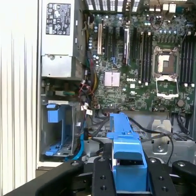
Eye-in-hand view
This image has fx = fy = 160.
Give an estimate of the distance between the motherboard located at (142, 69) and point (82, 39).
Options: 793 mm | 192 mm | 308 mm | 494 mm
192 mm
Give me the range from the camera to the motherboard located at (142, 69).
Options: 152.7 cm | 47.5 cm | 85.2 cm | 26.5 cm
47.5 cm
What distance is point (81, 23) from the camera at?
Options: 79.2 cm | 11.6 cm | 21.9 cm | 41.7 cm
41.7 cm
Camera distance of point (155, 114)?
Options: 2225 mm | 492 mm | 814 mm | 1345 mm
492 mm
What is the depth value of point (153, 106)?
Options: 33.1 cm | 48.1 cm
48.1 cm
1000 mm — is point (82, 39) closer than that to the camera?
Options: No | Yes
Yes
